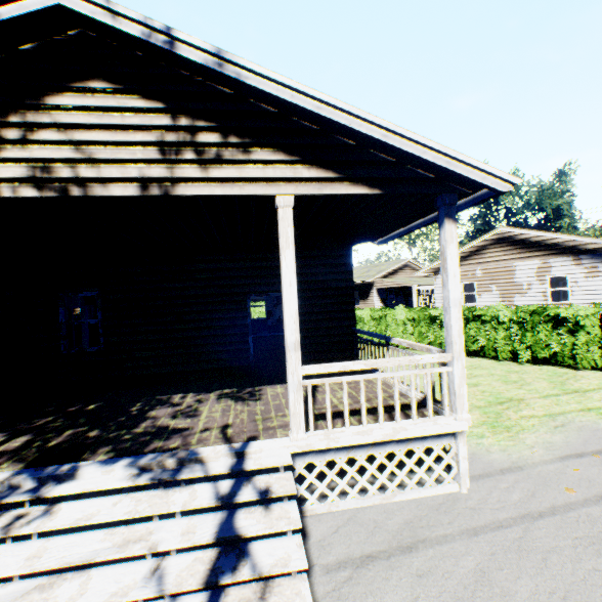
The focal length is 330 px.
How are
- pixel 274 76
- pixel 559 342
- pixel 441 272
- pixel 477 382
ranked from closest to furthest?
pixel 274 76, pixel 441 272, pixel 477 382, pixel 559 342

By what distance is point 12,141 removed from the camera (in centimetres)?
401

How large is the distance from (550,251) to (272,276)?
1742 cm

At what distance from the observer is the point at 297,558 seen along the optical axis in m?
3.40

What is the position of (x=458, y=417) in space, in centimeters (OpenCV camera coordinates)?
(235, 174, 496)

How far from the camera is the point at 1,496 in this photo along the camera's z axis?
375 centimetres

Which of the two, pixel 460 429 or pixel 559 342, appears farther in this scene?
pixel 559 342

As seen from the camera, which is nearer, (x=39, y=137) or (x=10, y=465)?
(x=39, y=137)

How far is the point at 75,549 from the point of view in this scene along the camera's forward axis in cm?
341

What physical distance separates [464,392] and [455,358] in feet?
1.75

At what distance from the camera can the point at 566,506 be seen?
4.56m

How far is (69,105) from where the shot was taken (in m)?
4.11

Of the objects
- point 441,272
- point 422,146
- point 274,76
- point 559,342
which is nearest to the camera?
point 274,76

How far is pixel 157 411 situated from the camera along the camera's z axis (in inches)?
254

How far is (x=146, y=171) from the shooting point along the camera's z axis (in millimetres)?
4262

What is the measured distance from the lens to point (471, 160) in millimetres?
4345

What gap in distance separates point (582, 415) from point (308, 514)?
7.03 metres

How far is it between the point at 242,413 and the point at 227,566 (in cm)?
283

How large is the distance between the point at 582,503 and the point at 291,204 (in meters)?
5.77

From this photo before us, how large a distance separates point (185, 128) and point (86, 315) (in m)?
12.5

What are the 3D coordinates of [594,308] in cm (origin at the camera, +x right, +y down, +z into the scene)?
(1055, 26, 1190)

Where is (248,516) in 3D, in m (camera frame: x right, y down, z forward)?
(-0.61, 2.47, 3.78)

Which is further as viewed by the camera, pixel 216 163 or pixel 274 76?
pixel 216 163
